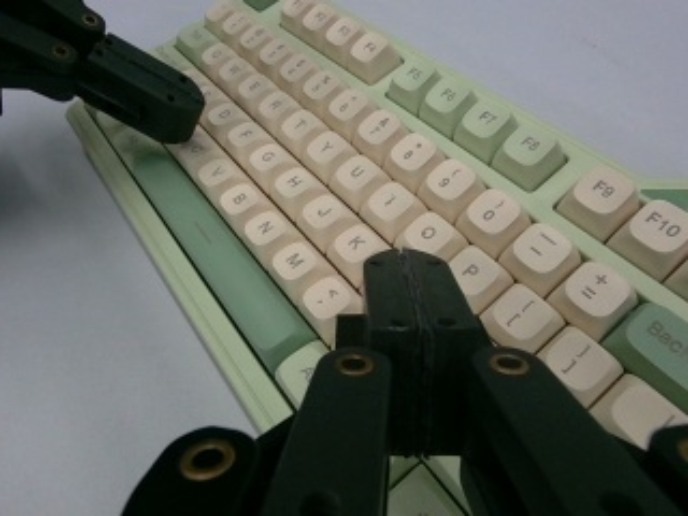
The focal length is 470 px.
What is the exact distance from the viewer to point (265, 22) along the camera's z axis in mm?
246

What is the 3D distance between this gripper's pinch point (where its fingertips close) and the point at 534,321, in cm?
4.4

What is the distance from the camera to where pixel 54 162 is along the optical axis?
259mm

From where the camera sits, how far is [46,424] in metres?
0.173

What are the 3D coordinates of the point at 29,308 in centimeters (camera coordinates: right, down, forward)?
(-13.6, 2.2, 20.5)

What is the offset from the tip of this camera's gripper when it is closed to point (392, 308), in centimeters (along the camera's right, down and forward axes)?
(-0.5, 0.2, -3.3)

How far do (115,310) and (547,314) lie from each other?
0.166 m

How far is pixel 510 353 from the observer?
70 millimetres

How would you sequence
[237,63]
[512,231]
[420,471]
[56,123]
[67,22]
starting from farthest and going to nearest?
1. [56,123]
2. [237,63]
3. [67,22]
4. [512,231]
5. [420,471]

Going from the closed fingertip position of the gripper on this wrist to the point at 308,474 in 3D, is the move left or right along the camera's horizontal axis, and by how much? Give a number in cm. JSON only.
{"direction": "left", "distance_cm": 1.7}

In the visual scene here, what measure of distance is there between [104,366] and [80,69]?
108 mm

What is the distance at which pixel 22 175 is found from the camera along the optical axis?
258 mm

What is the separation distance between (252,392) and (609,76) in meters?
0.213

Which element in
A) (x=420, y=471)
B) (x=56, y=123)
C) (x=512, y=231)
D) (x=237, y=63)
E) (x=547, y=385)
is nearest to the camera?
(x=547, y=385)

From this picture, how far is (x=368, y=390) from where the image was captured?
6.4 cm

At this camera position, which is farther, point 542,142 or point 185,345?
point 185,345

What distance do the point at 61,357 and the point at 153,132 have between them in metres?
0.096

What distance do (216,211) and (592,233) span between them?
0.131 metres

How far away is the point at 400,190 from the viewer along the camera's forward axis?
0.161 m

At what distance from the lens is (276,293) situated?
0.506 ft

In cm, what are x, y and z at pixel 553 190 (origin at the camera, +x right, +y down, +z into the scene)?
(7.0, -2.2, 15.2)

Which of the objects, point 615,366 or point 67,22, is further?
point 67,22

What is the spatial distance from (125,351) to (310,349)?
8.8 centimetres

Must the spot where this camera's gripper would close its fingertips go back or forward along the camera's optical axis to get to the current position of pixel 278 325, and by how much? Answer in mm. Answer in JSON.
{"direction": "forward", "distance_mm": 34}

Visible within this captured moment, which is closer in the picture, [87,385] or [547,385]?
[547,385]

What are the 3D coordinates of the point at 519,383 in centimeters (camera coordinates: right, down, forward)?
(2.4, 1.7, 6.3)

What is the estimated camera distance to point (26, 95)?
0.302 m
